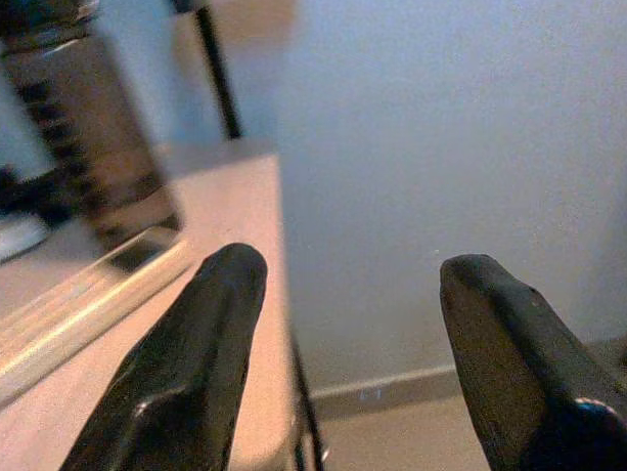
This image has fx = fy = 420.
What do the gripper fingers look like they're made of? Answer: They look like black plastic or rubber with a slightly shiny surface.
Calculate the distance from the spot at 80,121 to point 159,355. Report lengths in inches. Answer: 10.2 inches
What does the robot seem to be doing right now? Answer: The gripper is open and empty near the table edge, so it may be moving or about to reach for something, but the exact task isn't clear.
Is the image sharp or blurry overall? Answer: Blurry and grainy
